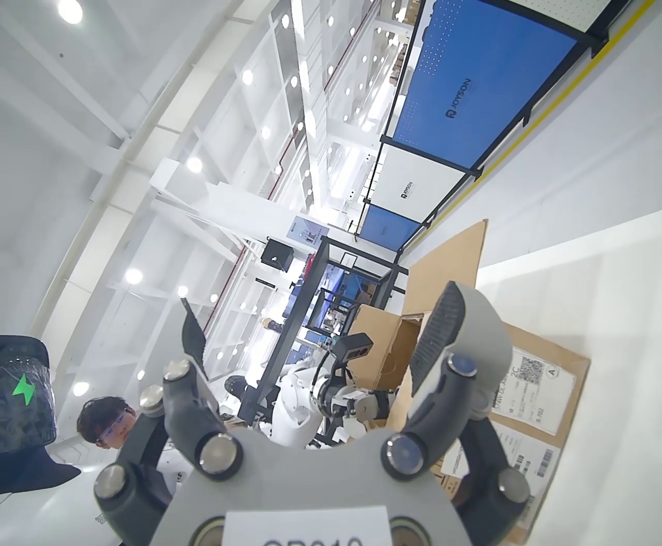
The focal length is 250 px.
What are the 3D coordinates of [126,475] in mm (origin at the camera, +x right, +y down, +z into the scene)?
(-51, 52, 60)

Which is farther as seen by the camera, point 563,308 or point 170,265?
point 170,265

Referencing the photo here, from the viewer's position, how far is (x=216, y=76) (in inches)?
114.45

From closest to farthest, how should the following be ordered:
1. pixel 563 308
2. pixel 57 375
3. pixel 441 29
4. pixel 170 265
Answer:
pixel 563 308
pixel 441 29
pixel 57 375
pixel 170 265

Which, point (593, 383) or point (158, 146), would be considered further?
point (158, 146)

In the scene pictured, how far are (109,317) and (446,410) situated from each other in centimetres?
435.5

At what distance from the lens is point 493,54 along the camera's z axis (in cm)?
165.2

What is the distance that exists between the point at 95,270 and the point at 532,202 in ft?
13.390

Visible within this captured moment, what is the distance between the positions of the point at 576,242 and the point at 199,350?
527 mm

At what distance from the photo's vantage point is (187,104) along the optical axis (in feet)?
9.441

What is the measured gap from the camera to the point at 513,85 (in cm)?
177.9

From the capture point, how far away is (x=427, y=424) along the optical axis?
0.064m

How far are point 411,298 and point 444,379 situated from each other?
0.491m

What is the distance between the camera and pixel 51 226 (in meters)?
2.523

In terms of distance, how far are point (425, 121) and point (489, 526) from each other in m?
2.987

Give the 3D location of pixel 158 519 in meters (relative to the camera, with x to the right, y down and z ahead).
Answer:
(-0.040, 0.060, 0.056)

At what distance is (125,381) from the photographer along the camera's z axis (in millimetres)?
3797

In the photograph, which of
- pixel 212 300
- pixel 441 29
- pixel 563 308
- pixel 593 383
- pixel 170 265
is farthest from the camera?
pixel 212 300

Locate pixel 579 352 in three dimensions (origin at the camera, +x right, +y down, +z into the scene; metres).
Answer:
(0.324, 0.101, 0.298)

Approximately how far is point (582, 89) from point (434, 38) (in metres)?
1.055

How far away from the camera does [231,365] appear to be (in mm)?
5616

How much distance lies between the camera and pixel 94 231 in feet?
8.968

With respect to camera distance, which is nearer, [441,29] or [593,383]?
[593,383]
